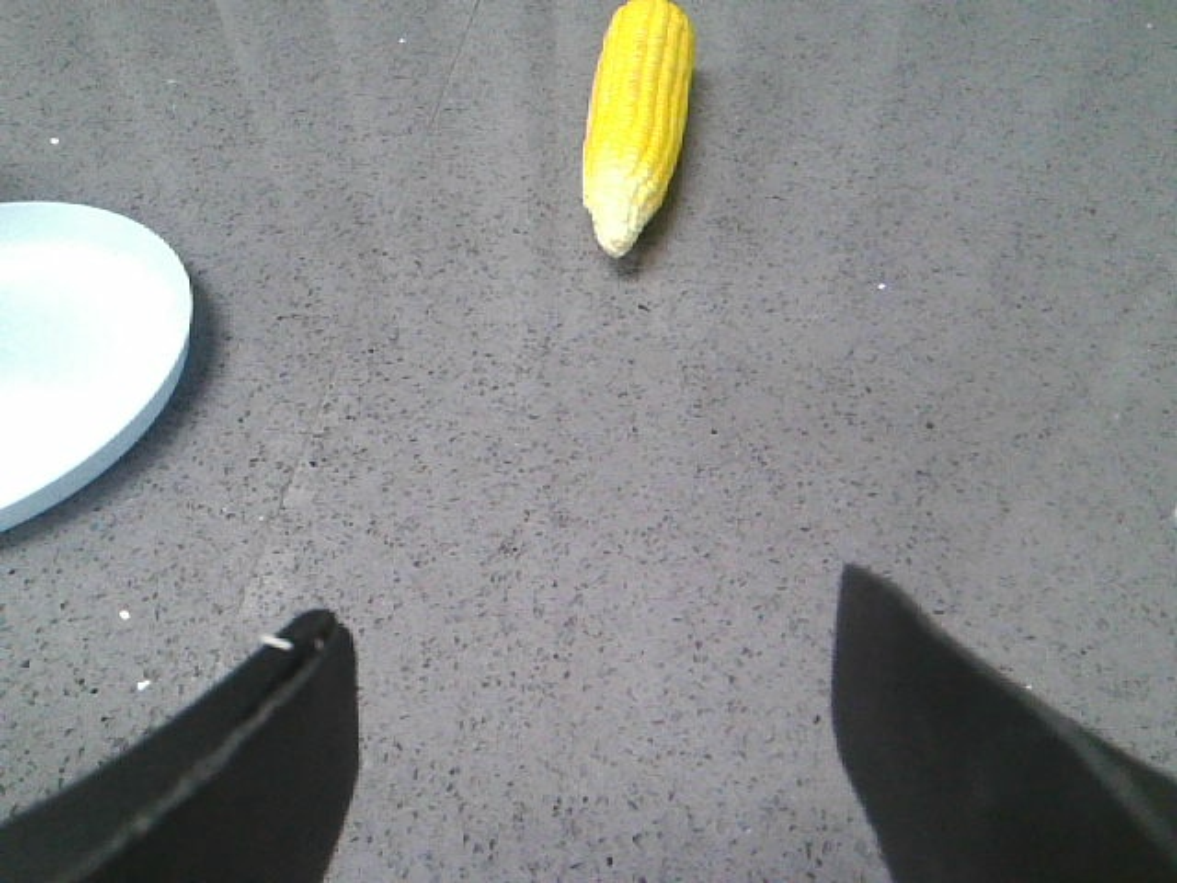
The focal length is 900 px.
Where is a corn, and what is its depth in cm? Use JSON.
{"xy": [635, 127], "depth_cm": 40.9}
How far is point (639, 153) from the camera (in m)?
0.40
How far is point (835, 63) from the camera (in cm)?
52.6
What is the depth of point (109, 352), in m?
0.37
